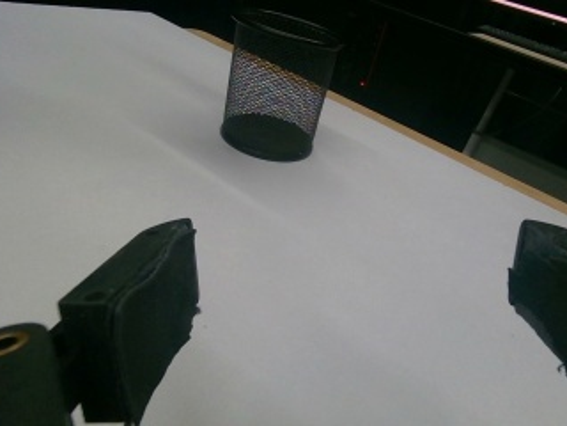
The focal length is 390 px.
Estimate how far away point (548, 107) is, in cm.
147.9
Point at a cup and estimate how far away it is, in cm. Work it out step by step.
Location: (277, 89)
Edges: (230, 72), (323, 100)
Size in pixels = sqrt((323 - 230)**2 + (100 - 72)**2) = 97 px
Physical size ~ 7.6 cm
Distance = focal length * physical size / size in pixels = 390 * 7.6 / 97 = 30.6 cm
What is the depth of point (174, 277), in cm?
8.1
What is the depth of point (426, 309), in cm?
22.0
